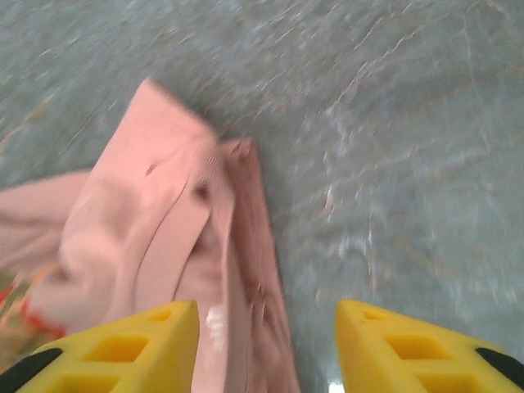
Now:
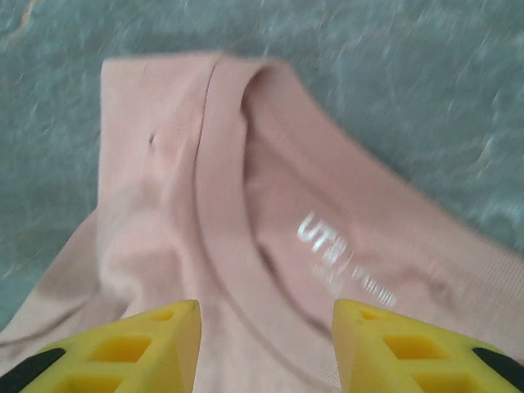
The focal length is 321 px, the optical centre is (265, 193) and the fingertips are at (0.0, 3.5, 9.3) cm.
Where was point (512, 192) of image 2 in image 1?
[355, 227]
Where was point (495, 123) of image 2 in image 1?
[329, 175]
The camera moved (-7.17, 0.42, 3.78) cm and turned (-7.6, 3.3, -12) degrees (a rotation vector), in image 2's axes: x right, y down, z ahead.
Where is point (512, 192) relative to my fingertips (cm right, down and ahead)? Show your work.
In image 1: (355, 227)
Lens distortion: small
With the camera's turn undone = (355, 227) rotated by (7.6, -3.3, 12) degrees = (330, 200)
Parallax in x = 330 − 512 = -182 px
Pixels from centre = 330 − 265 = 65 px
Depth = (focal length × move right − pixels from centre × move ahead) / parallax = (321 × (-7.17) − 65 × 3.78) / (-182) = (-2301.57 − 245.7) / (-182) = -2547.27 / (-182) = 14.0 cm
Right of the camera = (x − centre x) × depth / focal length = (512 − 265) × 14.0 / 321 = 10.8 cm
Down from the camera = (y − centre y) × depth / focal length = (192 − 193) × 14.0 / 321 = 0.0 cm
Offset = (right, down, depth) − fingertips = (10.8, 0.0, 14.0) − (0.0, 3.5, 9.3) = (10.8, -3.5, 4.7) cm
Between the fingers? no
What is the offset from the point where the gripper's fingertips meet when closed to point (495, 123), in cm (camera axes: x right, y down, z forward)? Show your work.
In image 1: (329, 175)
Lens distortion: small
With the camera's turn undone = (329, 175) rotated by (7.6, -3.3, 12) degrees = (318, 144)
Parallax in x = 318 − 495 = -177 px
Pixels from centre = 318 − 265 = 53 px
Depth = (focal length × move right − pixels from centre × move ahead) / parallax = (321 × (-7.17) − 53 × 3.78) / (-177) = (-2301.57 − 200.34) / (-177) = -2501.91 / (-177) = 14.1 cm
Right of the camera ≈ 10.3 cm
Down from the camera ≈ -3.1 cm
Offset = (right, down, depth) − fingertips = (10.3, -3.1, 14.1) − (0.0, 3.5, 9.3) = (10.3, -6.6, 4.8) cm
Between the fingers? no
